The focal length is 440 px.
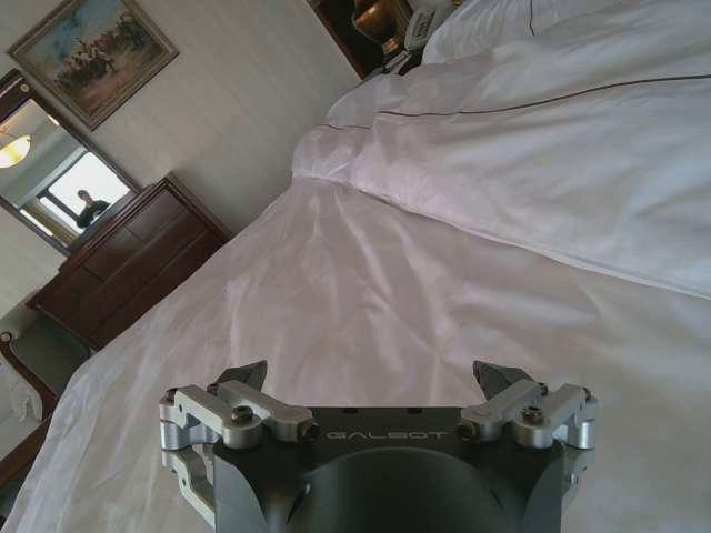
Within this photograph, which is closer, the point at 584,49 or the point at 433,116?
the point at 584,49

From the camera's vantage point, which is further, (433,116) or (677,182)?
(433,116)

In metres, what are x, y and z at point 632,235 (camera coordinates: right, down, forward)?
(0.219, -0.026, 0.335)

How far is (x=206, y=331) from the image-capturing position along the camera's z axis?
923 millimetres

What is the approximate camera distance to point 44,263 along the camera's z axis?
9.760 feet

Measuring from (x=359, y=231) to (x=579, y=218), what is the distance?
43.5cm

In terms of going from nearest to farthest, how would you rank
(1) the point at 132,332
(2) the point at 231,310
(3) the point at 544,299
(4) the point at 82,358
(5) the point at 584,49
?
1. (3) the point at 544,299
2. (5) the point at 584,49
3. (2) the point at 231,310
4. (1) the point at 132,332
5. (4) the point at 82,358

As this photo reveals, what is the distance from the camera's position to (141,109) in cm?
290.8

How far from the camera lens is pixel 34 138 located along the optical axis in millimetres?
2730

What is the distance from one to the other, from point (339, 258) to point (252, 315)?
0.197 metres

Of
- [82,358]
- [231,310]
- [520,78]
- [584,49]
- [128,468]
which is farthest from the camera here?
[82,358]

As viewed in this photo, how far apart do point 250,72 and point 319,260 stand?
273.0cm

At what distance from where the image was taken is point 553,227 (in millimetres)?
408

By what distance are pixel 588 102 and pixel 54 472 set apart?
1125 mm

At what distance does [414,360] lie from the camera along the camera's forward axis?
460 mm

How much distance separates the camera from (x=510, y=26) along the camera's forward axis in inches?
43.36

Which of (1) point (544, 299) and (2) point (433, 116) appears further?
(2) point (433, 116)

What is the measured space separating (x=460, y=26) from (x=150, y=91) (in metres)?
2.349

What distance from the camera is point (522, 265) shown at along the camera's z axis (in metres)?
0.454

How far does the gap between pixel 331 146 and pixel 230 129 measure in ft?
7.151

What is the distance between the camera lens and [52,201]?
286.5 cm

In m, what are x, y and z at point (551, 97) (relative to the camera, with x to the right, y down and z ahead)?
(0.236, -0.203, 0.508)

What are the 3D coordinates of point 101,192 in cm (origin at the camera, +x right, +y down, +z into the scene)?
(-170.2, -52.6, 294.6)
